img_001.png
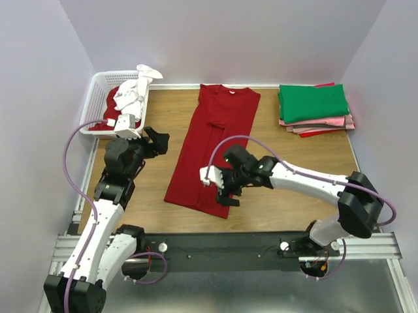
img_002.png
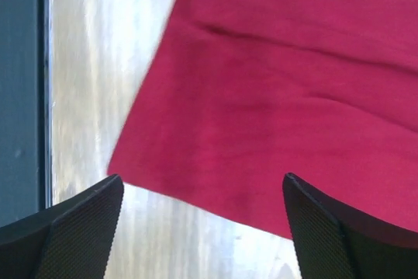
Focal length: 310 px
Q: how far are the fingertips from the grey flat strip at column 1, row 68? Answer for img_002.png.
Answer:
17 centimetres
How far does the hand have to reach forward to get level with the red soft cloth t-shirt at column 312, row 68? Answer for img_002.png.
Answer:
9 centimetres
